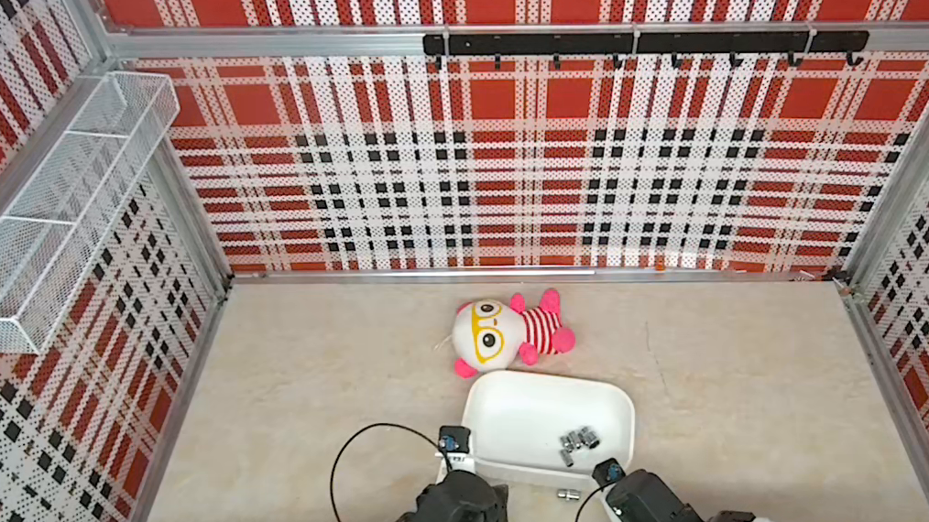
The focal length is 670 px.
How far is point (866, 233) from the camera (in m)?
1.205
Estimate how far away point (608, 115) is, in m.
1.040
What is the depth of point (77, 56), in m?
0.882
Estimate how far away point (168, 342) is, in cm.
111.4
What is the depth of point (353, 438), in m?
0.707
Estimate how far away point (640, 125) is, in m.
1.056
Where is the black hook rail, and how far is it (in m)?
(494, 46), 0.898 m
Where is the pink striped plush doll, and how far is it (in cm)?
(488, 334), 105.4 cm
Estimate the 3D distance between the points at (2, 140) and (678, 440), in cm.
94.4
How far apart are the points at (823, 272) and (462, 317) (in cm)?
70.3
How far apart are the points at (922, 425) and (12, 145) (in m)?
1.327
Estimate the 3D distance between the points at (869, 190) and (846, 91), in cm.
20.9
